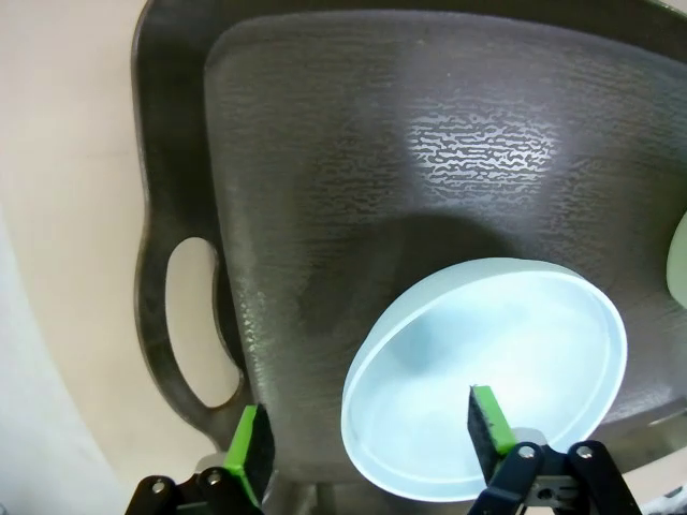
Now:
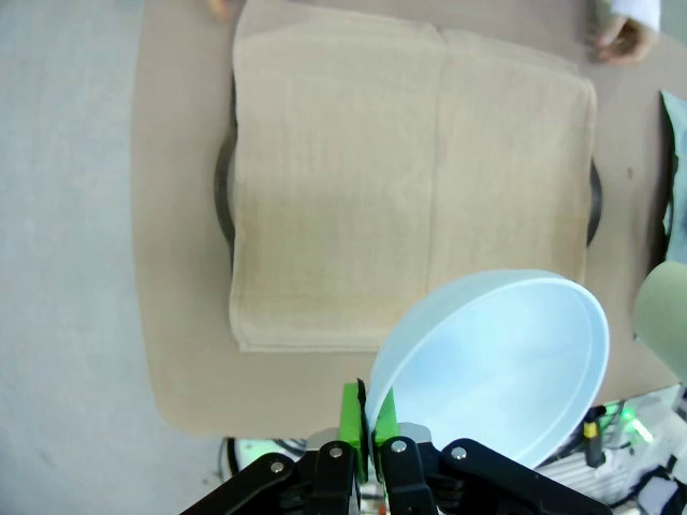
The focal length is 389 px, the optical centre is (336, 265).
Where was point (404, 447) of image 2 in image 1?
on the gripper
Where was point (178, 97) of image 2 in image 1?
[86, 135]
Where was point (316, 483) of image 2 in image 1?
on the gripper
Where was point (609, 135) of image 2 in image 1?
out of view
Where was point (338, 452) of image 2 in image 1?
on the gripper
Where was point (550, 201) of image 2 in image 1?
out of view
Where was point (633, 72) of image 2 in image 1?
out of view
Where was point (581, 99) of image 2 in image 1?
out of view
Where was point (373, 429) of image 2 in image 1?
on the gripper
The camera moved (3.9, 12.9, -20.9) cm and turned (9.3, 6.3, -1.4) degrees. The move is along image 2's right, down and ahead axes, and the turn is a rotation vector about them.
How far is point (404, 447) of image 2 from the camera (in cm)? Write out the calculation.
Same point in image 1: it moves with the camera, so can't triangulate
Depth ≈ 9.8 cm
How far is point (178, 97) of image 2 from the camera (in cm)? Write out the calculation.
Same point in image 1: (86, 135)
Lens distortion: too large to triangulate
Depth ≈ 33.2 cm
